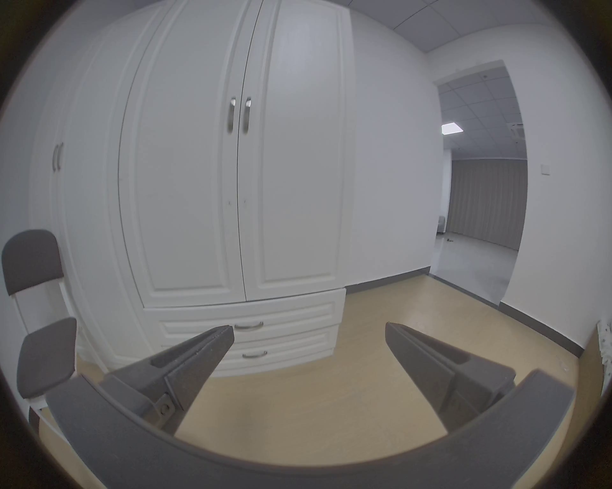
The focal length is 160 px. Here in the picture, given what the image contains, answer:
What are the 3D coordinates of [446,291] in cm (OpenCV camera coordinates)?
(146.5, 48.7, 137.5)

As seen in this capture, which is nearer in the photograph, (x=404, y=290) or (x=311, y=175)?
(x=311, y=175)

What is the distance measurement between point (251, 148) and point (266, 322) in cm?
59.6

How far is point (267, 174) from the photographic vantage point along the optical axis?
466 millimetres

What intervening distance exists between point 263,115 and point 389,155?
1.17m

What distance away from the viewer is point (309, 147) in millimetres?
479

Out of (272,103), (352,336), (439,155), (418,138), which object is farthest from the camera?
(439,155)

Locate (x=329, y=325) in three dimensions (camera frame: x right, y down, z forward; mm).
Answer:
(105, 356, 691)

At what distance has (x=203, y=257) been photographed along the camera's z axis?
0.47 metres

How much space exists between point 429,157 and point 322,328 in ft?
6.11

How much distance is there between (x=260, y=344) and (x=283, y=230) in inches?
19.26

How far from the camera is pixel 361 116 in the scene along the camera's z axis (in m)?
1.01

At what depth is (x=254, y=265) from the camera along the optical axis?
53.1 cm

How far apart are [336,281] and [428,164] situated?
1658 mm

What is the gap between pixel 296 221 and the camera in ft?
1.76

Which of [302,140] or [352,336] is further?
[352,336]

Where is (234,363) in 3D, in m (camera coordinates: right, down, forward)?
(-0.317, 0.526, 0.608)

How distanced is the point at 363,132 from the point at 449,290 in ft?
5.77

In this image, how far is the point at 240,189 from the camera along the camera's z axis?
0.45 m

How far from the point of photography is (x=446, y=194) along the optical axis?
4.18 m

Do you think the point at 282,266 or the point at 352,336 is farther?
the point at 352,336

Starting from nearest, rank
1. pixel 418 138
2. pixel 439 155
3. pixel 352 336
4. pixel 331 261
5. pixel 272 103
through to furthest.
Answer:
pixel 272 103 < pixel 331 261 < pixel 352 336 < pixel 418 138 < pixel 439 155

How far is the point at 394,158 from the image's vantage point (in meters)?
1.20
